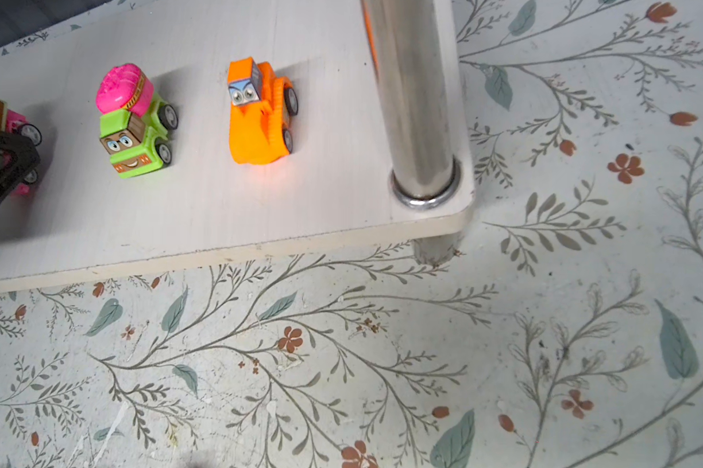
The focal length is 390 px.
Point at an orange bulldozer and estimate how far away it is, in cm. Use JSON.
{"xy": [259, 113], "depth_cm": 18.1}
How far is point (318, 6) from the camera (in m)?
0.23
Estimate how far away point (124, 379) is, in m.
0.26
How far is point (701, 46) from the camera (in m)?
0.22
